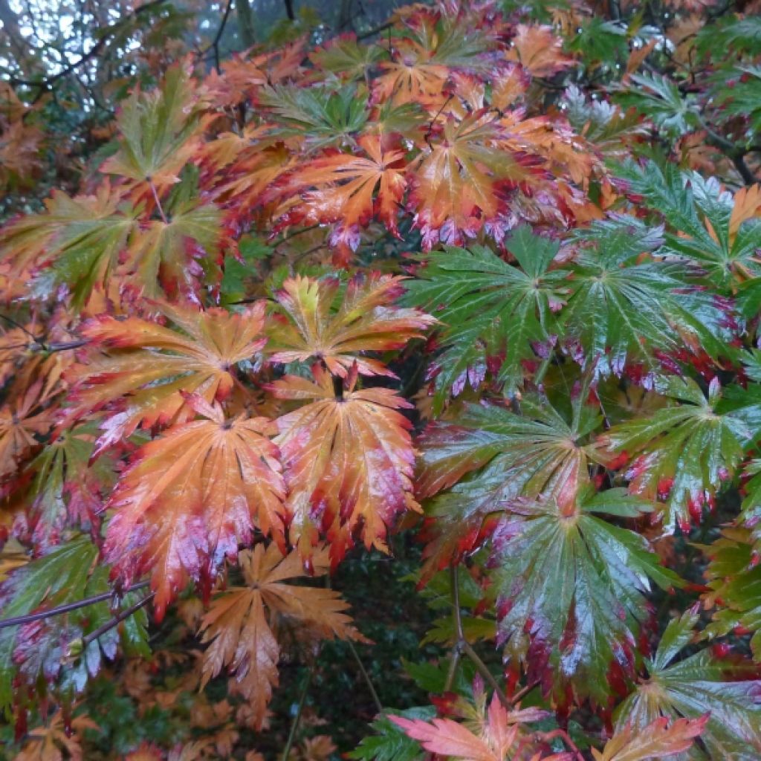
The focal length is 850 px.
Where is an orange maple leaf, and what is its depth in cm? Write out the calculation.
Location: (195, 501)
Edges: (122, 575), (270, 421)
Size in pixels = sqrt((270 - 122)^2 + (575 - 421)^2) = 214 px
Real size ≈ 9.5 cm
Depth = focal length * real size / size in pixels = 850 * 9.5 / 214 = 37.7 cm
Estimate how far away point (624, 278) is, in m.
0.451
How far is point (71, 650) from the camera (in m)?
0.487
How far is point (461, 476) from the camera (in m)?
0.439
